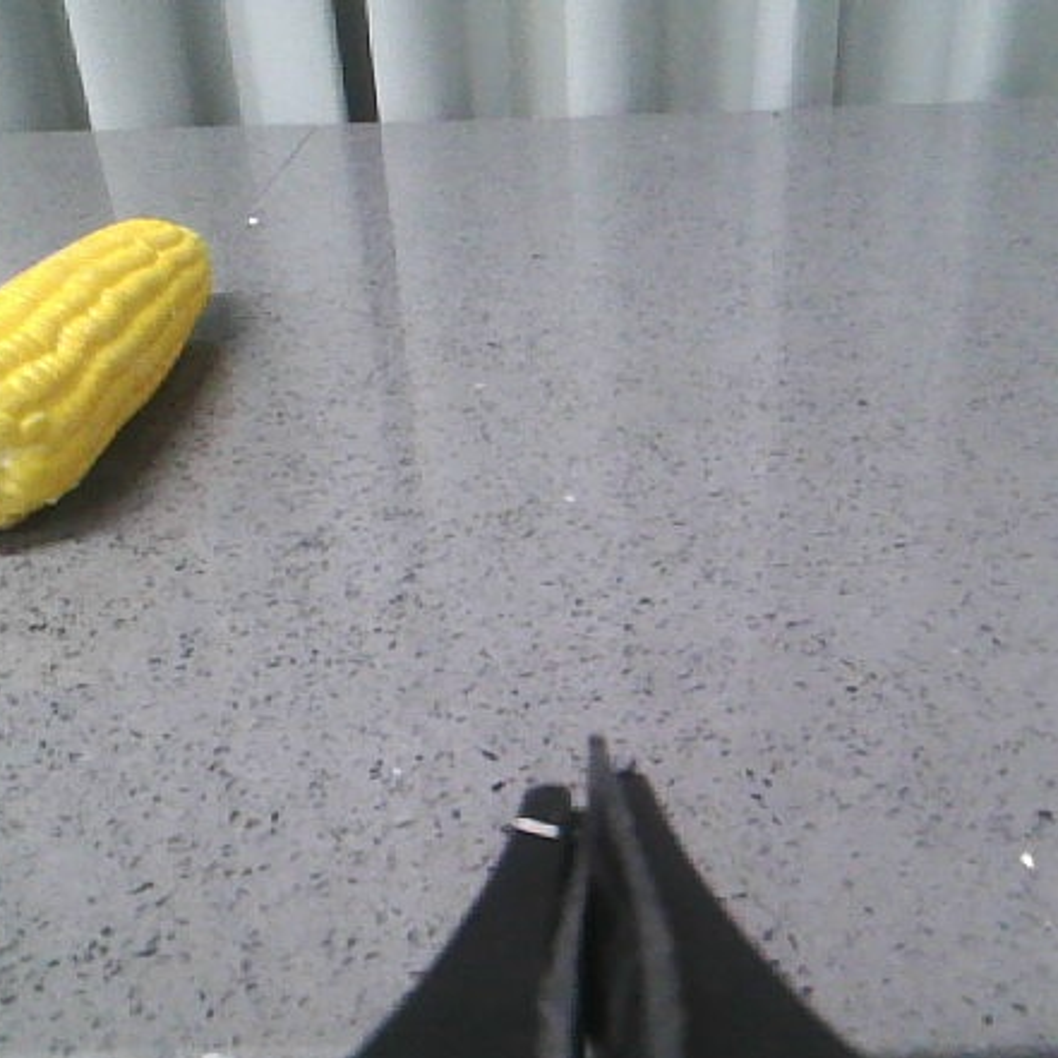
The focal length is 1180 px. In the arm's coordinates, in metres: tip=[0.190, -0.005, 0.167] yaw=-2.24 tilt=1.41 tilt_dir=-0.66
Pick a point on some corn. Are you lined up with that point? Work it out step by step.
Corn: at (46, 368)
Spot straight below the gripper: below the image
Error right in the image ≈ -0.131 m
Error up in the image ≈ 0.187 m
Image right, in the arm's axes = (cos(yaw), sin(yaw)) = (cos(-2.24), sin(-2.24)) = (-0.620, -0.784)
Image up, in the arm's axes = (-sin(yaw), cos(yaw)) = (0.784, -0.620)
Move = error right × image right + error up × image up = -0.131 × (-0.620, -0.784) + 0.187 × (0.784, -0.620) = (0.228, -0.013) m
New position = tip + move = (0.190, -0.005) + (0.228, -0.013) = (0.418, -0.018) m
Distance to move = √(0.228² + (-0.013)²) = 0.228 m
Lined up (within 0.02 m)? 0.228 ≥ 0.02, so no
